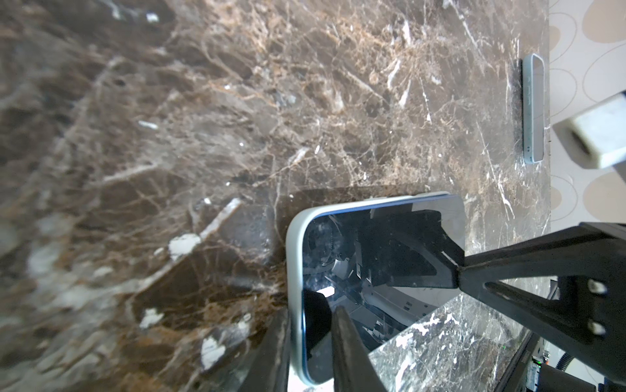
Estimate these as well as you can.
If I drew a straight line from the surface at (105, 17) to the spot at (292, 271), how long would it be? In centimeters, please. Roughly is fine.
~10 cm
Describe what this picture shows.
Black gripper fingers reach toward a pale-rimmed, rounded rectangular object with a dark, shiny face on a brown marbled surface.
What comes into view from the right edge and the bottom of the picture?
They are the black fingers of a gripper.
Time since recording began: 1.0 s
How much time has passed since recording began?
1.0 s has passed since recording began.
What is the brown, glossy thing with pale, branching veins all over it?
A marble-patterned surface
